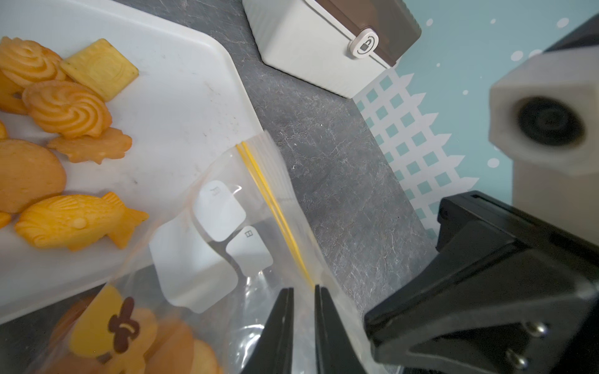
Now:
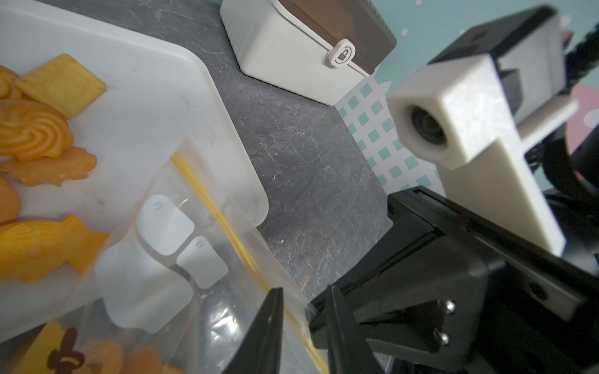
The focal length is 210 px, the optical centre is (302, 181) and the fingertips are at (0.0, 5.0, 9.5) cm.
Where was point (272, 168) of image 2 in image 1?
[291, 158]
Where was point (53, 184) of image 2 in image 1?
[94, 161]
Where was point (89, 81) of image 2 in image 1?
[124, 65]
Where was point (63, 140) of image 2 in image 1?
[102, 121]
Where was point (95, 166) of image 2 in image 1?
[130, 147]
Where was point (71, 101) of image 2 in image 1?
[109, 84]
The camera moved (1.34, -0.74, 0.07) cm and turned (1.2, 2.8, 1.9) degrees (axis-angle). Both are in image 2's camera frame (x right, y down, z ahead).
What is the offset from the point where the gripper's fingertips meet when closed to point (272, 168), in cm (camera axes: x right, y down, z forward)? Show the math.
In image 1: (291, 158)
Lens distortion: small
Without the rotation = (291, 158) rotated by (-1.2, -2.8, -1.9) degrees = (280, 163)
Shift in x = 280 - 272 = 8 px, too small to triangulate
Depth by eye ≈ 33.3 cm
Right of the camera ≈ -4.8 cm
Down from the camera ≈ -1.9 cm
Offset = (right, down, depth) - fingertips = (-4.8, -1.9, 33.3) - (0.0, 5.0, 9.5) = (-4.8, -6.9, 23.8) cm
Between the fingers? no
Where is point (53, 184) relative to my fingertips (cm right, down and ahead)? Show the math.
In image 1: (94, 161)
Lens distortion: small
Without the rotation = (94, 161) rotated by (-1.2, -2.8, -1.9) degrees = (72, 172)
Shift in x = 72 - 53 = 19 px
Pixels from centre = 72 - 302 = -230 px
Depth = (focal length * move right - pixels from centre * move ahead) / shift = (210 * 1.34 - (-230) * 0.07) / 19 = (281.4 - (-16.1)) / 19 = 297.5 / 19 = 15.7 cm
Right of the camera = (x - centre x) * depth / focal length = (53 - 302) * 15.7 / 210 = -18.6 cm
Down from the camera = (y - centre y) * depth / focal length = (184 - 181) * 15.7 / 210 = 0.2 cm
Offset = (right, down, depth) - fingertips = (-18.6, 0.2, 15.7) - (0.0, 5.0, 9.5) = (-18.6, -4.8, 6.2) cm
Between the fingers? no
